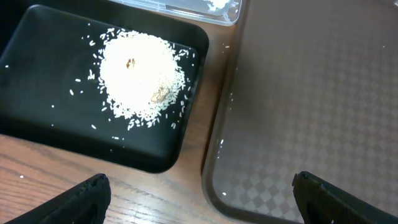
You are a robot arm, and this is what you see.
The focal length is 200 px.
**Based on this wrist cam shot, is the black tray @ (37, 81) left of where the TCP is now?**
Yep

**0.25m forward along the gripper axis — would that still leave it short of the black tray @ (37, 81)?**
Nope

